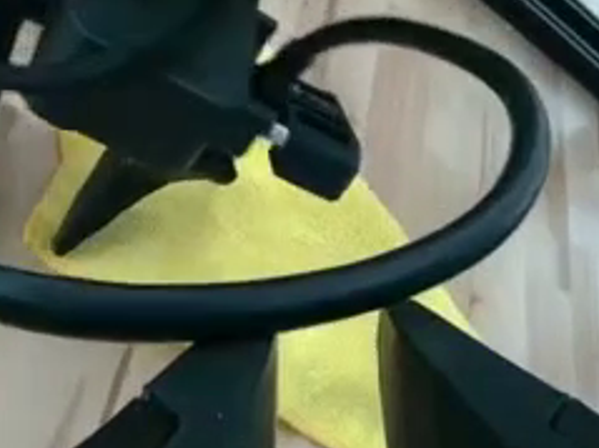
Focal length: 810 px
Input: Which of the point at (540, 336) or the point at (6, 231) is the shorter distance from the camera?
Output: point at (6, 231)
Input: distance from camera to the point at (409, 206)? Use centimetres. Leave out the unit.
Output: 45.4
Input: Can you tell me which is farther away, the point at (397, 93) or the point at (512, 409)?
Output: point at (397, 93)
